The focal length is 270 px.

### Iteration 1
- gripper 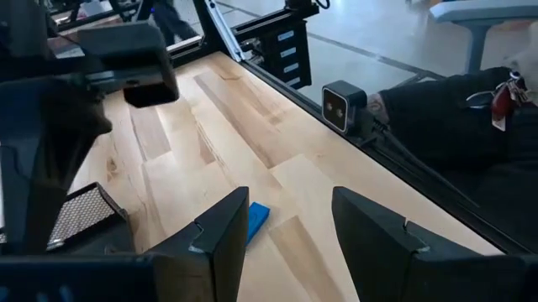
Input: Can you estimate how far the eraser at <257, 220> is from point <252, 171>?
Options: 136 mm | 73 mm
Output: 73 mm
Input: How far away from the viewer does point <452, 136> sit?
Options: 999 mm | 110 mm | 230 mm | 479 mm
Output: 479 mm
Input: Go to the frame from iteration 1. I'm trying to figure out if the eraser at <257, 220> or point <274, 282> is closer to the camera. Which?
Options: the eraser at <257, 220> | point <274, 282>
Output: point <274, 282>
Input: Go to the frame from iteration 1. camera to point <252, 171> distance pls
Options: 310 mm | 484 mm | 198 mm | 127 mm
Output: 310 mm

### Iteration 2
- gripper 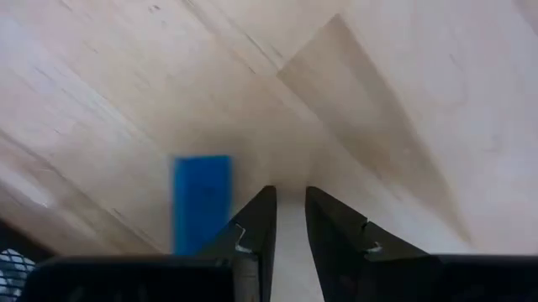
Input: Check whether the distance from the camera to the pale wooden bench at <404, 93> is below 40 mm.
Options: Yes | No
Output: No
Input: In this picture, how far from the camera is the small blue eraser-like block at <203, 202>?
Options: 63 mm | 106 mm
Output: 106 mm
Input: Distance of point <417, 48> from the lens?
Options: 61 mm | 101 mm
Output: 101 mm
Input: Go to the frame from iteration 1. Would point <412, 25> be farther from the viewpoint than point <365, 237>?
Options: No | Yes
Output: Yes
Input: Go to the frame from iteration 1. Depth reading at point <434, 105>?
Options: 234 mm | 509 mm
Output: 509 mm
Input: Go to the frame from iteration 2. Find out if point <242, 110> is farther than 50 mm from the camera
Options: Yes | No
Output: Yes
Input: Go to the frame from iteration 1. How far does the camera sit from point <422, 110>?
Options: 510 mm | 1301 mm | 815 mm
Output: 510 mm
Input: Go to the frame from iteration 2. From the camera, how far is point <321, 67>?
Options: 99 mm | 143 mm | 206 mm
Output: 99 mm
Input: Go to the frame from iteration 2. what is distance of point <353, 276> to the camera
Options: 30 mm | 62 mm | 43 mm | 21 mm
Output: 62 mm
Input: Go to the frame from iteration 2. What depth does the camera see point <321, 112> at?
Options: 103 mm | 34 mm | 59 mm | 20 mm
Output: 103 mm
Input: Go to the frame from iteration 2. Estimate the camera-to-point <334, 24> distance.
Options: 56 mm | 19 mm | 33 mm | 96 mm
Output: 96 mm
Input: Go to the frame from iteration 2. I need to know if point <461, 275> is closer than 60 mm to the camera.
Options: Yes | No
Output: Yes
